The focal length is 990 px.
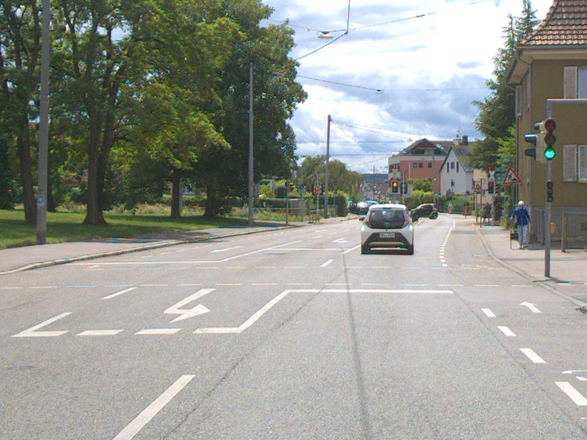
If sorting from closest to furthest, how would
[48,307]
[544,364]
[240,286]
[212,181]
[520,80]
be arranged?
[544,364] < [48,307] < [240,286] < [520,80] < [212,181]

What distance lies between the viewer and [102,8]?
146 ft

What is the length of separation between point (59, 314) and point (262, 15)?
186 feet

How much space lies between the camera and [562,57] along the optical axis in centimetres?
3538

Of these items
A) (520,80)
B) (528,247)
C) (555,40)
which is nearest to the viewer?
(528,247)

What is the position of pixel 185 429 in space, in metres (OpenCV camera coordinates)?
(-0.74, 1.39, 7.00)

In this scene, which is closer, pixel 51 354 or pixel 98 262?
pixel 51 354

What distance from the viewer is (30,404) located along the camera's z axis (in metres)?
8.15

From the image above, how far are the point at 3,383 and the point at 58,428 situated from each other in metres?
2.28

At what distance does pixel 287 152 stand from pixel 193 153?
15075 millimetres

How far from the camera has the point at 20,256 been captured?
30959 mm

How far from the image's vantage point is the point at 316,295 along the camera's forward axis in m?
17.5

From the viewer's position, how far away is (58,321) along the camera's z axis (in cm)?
1460

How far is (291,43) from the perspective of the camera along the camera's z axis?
7516 centimetres

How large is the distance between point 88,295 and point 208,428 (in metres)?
11.9

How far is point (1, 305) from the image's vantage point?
17.2 metres

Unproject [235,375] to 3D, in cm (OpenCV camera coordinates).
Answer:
(-53, 137, 930)

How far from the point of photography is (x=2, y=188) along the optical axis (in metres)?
76.4

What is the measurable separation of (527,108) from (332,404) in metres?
34.0

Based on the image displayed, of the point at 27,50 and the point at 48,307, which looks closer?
the point at 48,307

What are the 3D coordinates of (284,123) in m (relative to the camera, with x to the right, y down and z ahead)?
(-0.64, -6.28, 68.24)

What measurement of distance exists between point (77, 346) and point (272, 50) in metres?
61.7

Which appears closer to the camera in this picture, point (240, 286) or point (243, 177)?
point (240, 286)
